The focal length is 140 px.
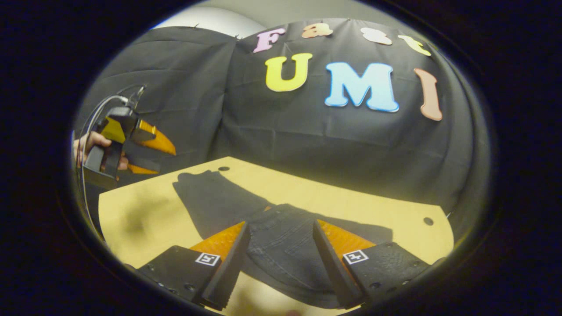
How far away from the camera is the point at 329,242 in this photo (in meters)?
0.10

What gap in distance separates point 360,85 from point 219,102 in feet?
3.66

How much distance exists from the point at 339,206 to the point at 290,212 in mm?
161

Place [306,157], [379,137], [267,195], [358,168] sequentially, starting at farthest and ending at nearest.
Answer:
[306,157]
[358,168]
[379,137]
[267,195]

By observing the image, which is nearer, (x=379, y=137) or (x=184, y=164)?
(x=379, y=137)

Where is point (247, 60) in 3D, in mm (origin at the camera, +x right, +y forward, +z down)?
(-286, 846, -955)

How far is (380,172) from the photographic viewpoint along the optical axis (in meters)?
0.55

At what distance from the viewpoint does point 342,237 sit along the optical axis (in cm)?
10.3

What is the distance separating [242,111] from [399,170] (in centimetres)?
107.1

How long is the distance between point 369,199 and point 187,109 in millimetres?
1499

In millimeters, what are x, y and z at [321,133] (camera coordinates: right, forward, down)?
(200, 674, -164)

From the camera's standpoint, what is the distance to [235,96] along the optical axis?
37.63 inches

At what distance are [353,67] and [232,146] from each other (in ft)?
3.37

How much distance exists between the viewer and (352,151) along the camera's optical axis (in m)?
0.60

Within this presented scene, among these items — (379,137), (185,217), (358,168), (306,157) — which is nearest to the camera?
(185,217)

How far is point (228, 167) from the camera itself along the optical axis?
686mm

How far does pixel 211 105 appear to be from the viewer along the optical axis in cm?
110.1

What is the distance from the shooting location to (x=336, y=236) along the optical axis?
10.6 centimetres

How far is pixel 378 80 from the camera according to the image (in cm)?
44.4

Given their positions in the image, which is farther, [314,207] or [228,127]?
[228,127]

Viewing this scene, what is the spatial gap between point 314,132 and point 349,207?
0.46m

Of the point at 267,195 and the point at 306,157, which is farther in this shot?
the point at 306,157

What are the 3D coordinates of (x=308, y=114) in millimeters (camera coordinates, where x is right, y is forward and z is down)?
(142, 691, -281)
